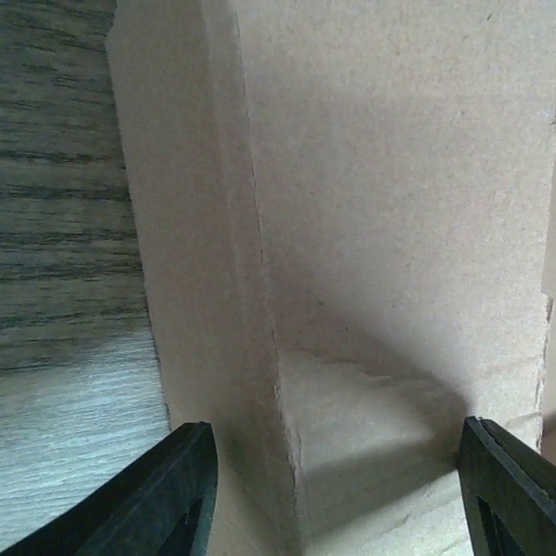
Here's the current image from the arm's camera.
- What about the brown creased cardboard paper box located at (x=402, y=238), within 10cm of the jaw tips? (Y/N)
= Y
